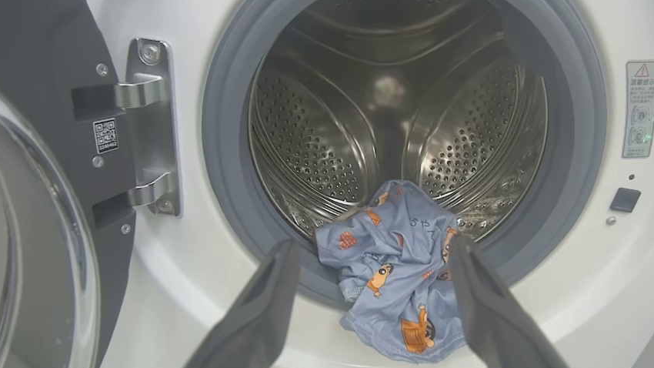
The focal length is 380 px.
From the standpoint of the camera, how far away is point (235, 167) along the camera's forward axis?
309mm

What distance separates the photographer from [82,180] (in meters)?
0.235

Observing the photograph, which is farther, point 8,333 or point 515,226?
point 515,226

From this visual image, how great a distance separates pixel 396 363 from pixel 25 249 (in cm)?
32.9

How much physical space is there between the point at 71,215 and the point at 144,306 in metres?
0.245

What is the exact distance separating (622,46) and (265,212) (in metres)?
0.315

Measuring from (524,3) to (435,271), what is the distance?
9.46 inches

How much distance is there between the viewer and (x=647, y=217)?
0.288 m

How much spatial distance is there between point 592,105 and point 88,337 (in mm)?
336

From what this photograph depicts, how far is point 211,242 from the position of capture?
0.342 m

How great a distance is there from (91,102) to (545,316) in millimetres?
412

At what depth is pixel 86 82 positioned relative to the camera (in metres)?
0.223

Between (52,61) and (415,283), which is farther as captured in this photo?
(415,283)

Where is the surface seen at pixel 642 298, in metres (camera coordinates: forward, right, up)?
(0.309, 0.296, -0.110)

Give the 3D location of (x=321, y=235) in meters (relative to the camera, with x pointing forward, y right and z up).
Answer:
(0.384, -0.005, -0.052)

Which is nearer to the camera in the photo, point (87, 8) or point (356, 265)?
point (87, 8)

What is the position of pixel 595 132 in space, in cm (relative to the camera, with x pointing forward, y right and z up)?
(26.6, 21.2, 4.1)

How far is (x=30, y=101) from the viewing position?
7.70 inches

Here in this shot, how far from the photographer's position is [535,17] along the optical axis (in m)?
0.235

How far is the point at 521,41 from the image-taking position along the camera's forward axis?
27.3 centimetres

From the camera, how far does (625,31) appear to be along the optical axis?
23.3 centimetres
